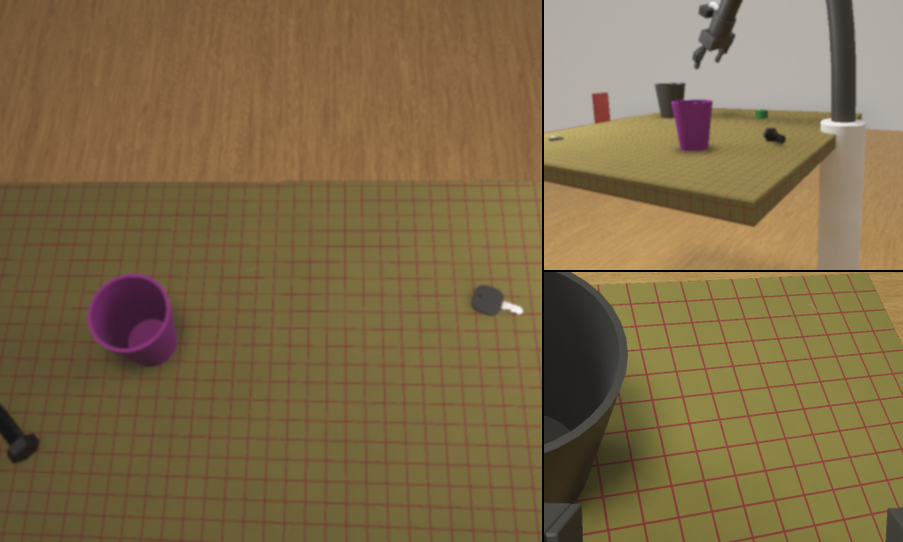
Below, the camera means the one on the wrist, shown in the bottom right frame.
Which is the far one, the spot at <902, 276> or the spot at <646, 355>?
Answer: the spot at <902, 276>
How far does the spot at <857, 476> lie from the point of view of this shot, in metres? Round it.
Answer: 0.32 meters
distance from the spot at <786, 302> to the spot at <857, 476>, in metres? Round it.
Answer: 0.13 meters
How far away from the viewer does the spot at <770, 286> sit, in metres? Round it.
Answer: 0.38 meters
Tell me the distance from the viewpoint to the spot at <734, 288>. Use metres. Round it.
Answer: 0.37 meters
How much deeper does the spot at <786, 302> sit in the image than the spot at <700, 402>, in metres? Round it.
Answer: 0.05 meters
